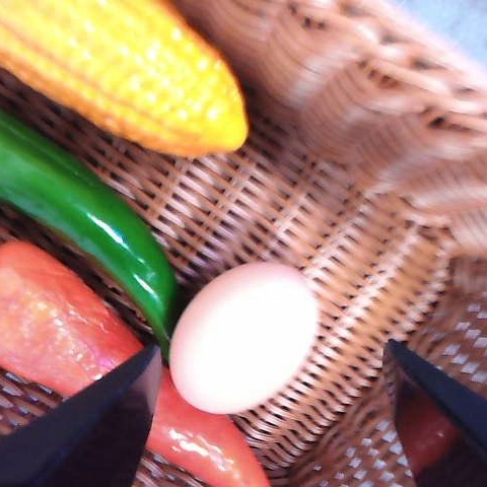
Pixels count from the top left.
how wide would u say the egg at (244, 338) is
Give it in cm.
5.8 cm.
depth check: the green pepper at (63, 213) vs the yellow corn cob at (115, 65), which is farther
The green pepper.
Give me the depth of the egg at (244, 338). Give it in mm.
149 mm.
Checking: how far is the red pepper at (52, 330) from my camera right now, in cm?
15.8 cm.
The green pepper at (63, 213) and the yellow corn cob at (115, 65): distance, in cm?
5.4 cm.
